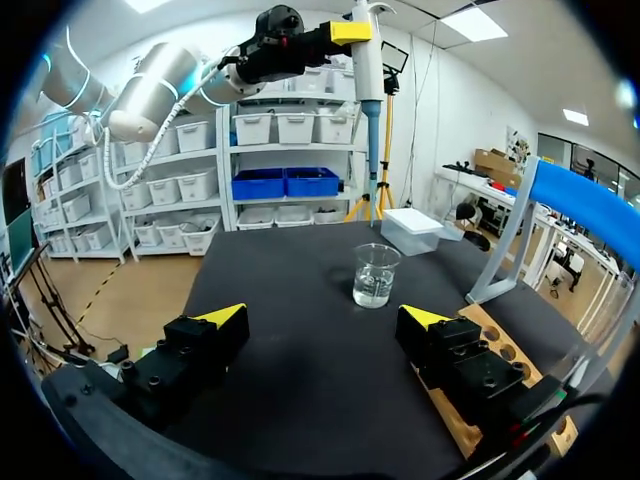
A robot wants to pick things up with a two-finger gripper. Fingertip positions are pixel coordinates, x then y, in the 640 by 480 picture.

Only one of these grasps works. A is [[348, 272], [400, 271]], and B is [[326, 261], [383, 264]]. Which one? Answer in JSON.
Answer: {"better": "A", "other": "finger_hits_object"}

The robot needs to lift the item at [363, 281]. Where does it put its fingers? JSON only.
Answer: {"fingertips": [[344, 267], [403, 277]]}

